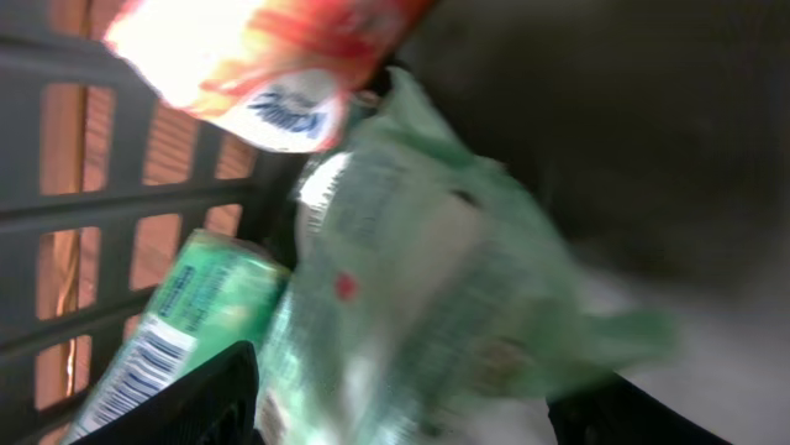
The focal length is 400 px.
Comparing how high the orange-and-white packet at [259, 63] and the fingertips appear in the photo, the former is higher.
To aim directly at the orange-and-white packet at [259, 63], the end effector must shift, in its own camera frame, up.
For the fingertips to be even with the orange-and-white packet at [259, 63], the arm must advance 1.1 inches.
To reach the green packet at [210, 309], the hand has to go left.
